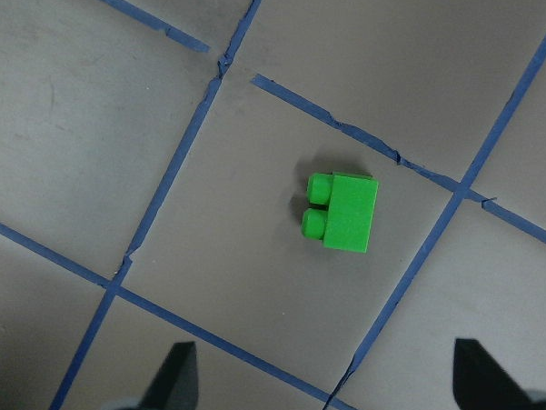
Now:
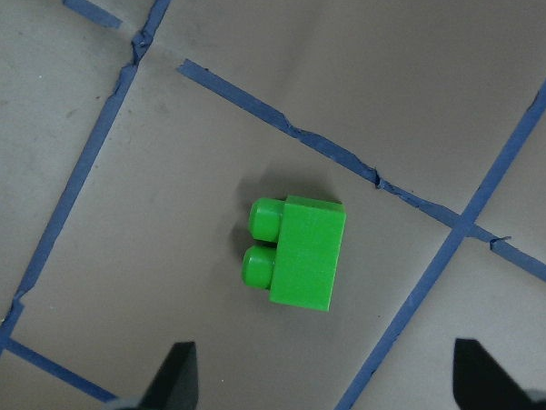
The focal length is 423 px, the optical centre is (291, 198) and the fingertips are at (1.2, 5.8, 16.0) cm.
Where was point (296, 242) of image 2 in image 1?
[342, 203]
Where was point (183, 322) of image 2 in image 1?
[256, 268]
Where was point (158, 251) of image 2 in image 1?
[236, 215]
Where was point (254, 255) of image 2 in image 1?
[312, 214]
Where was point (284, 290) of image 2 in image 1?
[334, 239]
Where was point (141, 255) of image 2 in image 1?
[223, 218]
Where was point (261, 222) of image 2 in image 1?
[316, 190]
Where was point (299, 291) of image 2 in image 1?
[345, 239]
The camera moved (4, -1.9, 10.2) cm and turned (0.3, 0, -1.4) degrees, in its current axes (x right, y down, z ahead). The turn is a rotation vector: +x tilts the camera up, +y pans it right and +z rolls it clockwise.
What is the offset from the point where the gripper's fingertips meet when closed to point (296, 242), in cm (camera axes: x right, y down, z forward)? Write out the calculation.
In image 1: (342, 203)
Lens distortion: small
With the camera's turn undone = (342, 203) rotated by (-0.3, 0, 1.4) degrees = (342, 206)
Disparity in x = 342 - 296 = 46 px
Pixels from centre = 342 - 291 = 51 px
Depth = (focal length * move right - pixels from centre * move ahead) / disparity = (423 * 4 - 51 * 10.2) / 46 = (1692 - 520.2) / 46 = 1171.8 / 46 = 25.5 cm
Right of the camera = (x - centre x) * depth / focal length = (296 - 291) * 25.5 / 423 = 0.3 cm
Down from the camera = (y - centre y) * depth / focal length = (242 - 198) * 25.5 / 423 = 2.7 cm
From the fingertips = (right, down, depth) - fingertips = (0.3, 2.7, 25.5) - (1.2, 5.8, 16.0) = (-0.9, -3.1, 9.5) cm
Between the fingers? no
